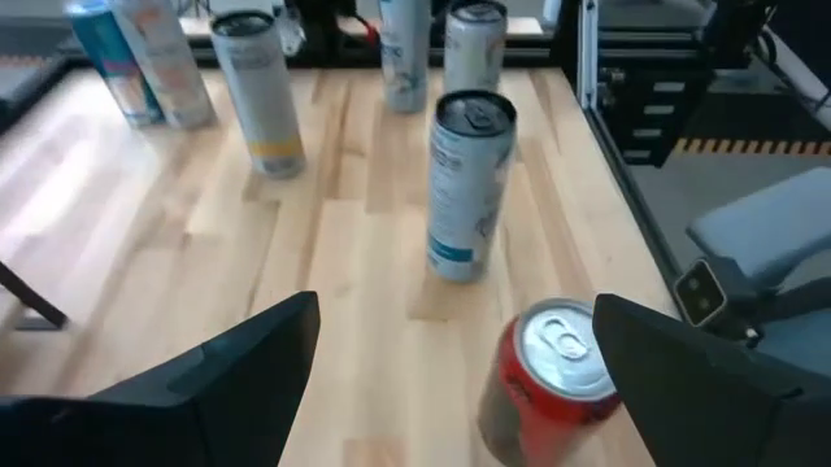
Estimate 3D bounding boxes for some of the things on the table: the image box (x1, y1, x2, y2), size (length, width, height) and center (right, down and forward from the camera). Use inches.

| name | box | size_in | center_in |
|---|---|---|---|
| white slim can | [427, 90, 517, 281] | [2.1, 2.0, 6.2] | [1.4, -0.9, 12.9] |

